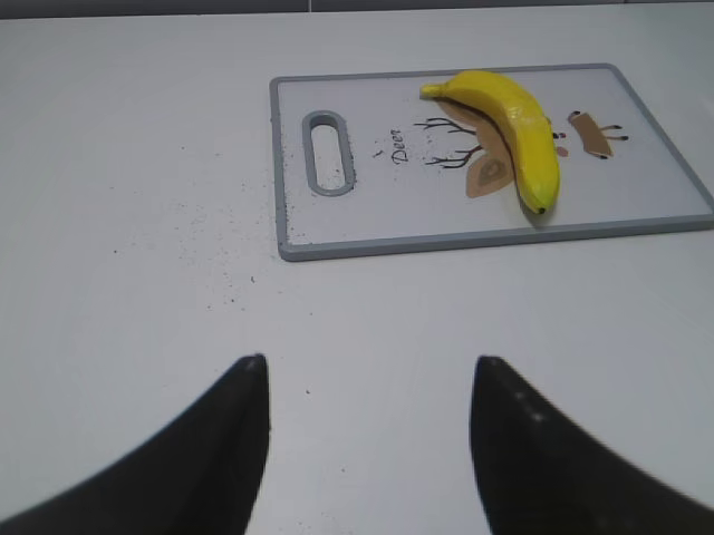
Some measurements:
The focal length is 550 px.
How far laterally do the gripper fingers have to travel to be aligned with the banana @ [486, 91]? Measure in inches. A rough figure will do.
4 inches to the right

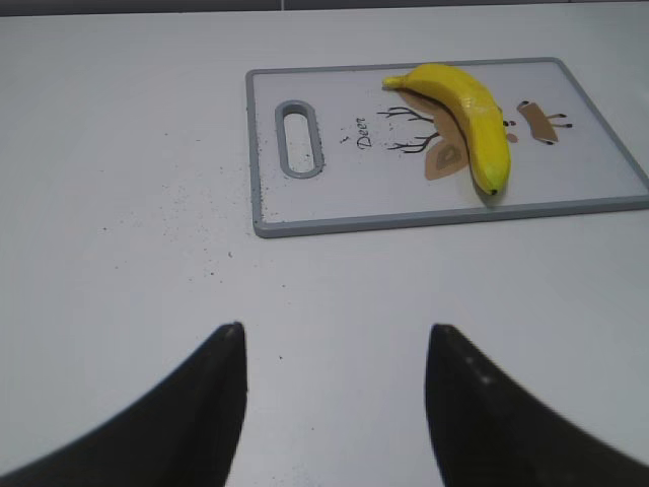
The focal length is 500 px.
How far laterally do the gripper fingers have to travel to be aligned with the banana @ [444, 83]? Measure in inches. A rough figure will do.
4 inches to the right

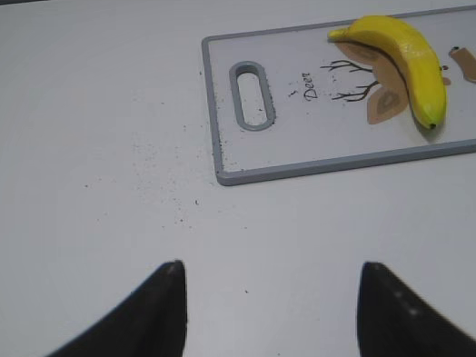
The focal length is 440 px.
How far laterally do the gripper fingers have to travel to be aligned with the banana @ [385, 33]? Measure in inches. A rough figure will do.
5 inches to the right

